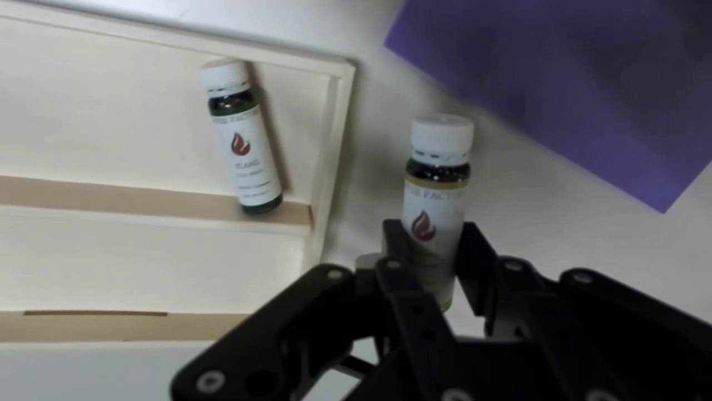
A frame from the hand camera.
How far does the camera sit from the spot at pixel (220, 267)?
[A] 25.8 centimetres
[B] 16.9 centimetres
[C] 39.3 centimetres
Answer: [A]
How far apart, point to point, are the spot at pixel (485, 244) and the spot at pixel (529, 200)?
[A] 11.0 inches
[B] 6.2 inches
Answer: [B]
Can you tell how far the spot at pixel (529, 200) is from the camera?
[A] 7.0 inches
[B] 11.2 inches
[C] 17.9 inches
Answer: [B]
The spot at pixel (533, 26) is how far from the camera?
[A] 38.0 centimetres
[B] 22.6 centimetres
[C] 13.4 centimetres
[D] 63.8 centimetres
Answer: [B]
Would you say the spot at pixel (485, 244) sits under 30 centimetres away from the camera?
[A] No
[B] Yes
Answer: [B]
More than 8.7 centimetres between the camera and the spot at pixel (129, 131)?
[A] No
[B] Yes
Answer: [B]
